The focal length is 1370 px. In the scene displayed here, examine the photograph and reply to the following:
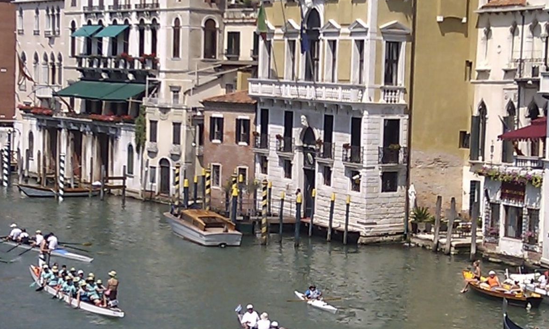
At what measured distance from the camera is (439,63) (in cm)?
5135

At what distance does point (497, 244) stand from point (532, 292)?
27.0ft

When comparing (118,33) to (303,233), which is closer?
(303,233)

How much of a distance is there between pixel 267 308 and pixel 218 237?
11.3m

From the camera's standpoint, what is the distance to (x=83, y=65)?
71.9 metres

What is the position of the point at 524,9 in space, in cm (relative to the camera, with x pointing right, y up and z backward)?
(882, 546, -4823)

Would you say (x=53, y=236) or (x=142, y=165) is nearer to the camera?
(x=53, y=236)

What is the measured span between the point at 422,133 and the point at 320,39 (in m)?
5.76

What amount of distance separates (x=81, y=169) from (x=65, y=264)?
24417 mm

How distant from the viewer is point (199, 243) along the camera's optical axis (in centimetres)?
5085

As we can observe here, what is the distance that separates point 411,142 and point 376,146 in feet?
4.80

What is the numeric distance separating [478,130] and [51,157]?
30.5 m

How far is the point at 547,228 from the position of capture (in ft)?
144

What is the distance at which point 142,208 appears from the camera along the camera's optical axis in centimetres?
6201

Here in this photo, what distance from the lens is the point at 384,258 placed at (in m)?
47.8

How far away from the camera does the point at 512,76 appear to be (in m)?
49.2

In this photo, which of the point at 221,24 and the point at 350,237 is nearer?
the point at 350,237

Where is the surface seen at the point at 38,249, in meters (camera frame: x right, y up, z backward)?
(-8.49, -3.05, -49.51)

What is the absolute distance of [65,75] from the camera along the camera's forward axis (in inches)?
2981

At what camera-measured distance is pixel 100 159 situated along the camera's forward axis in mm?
69311

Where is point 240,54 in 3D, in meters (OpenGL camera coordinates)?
(-1.56, 5.11, -63.82)
